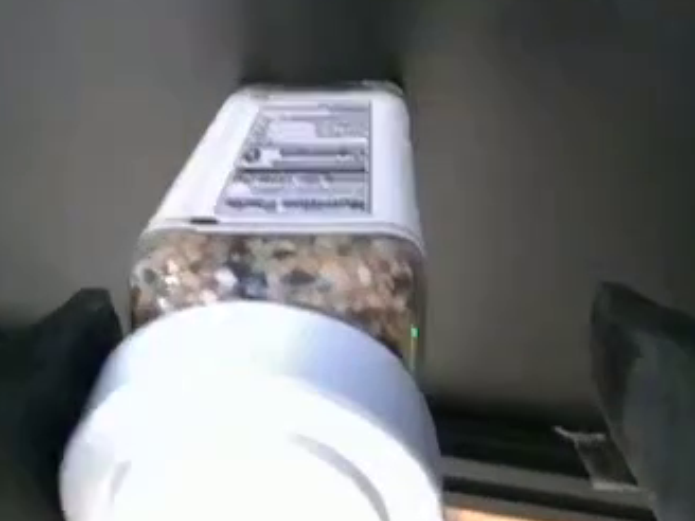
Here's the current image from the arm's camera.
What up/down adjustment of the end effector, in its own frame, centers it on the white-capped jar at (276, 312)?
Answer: 1.7 centimetres up
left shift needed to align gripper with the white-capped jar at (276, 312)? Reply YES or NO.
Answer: YES
